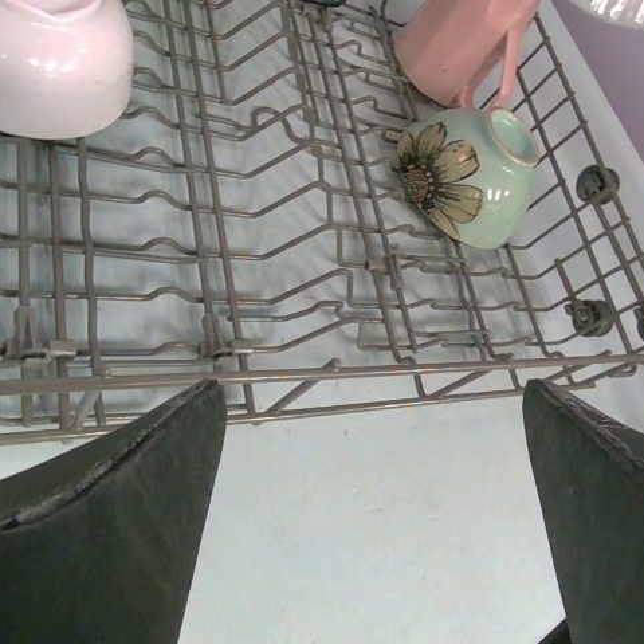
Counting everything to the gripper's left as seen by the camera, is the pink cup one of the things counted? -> no
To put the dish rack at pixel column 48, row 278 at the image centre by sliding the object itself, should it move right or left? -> right
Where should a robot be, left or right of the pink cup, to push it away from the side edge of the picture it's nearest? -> right
